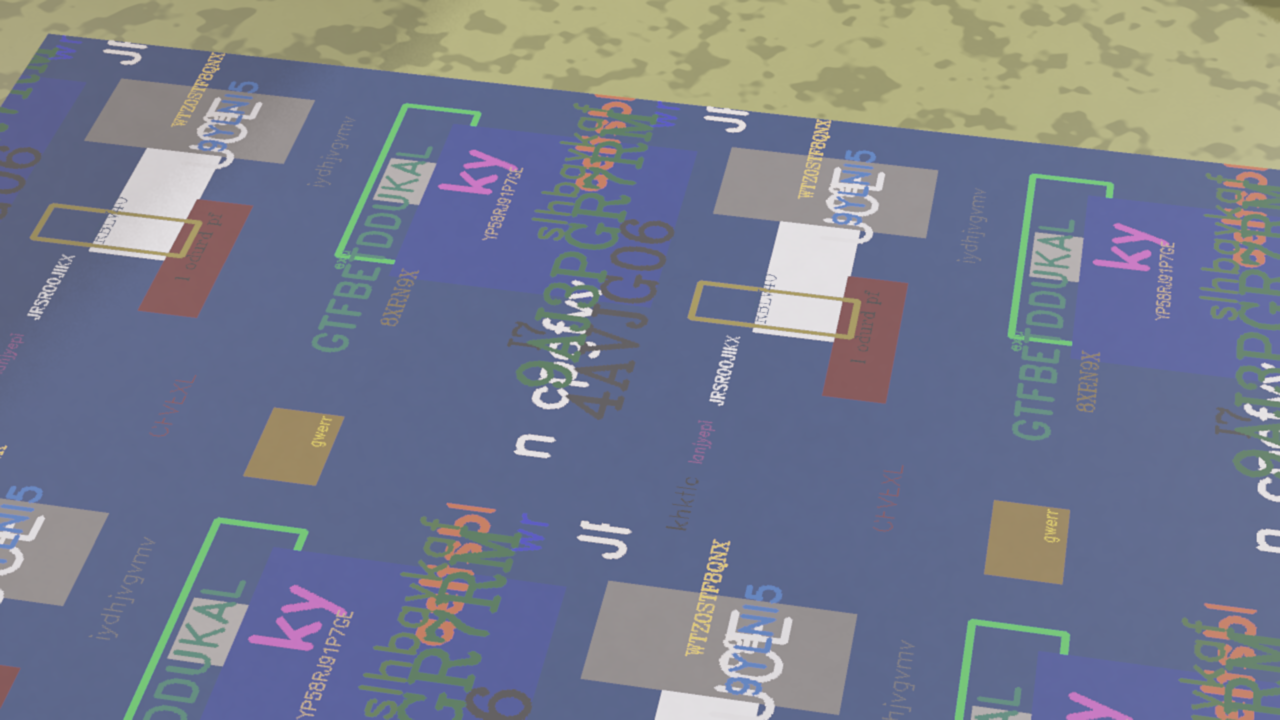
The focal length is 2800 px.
viewer distance to the surface at [303, 471]	0.34 m
true distance the surface at [402, 497] to the surface at [118, 177]	0.08 m
farther from camera (the surface at [743, 82] vs the surface at [648, 597])	the surface at [743, 82]
distance between the surface at [487, 602] and the surface at [743, 82]	0.14 m
sensor-to-surface at [402, 497] distance	0.34 m
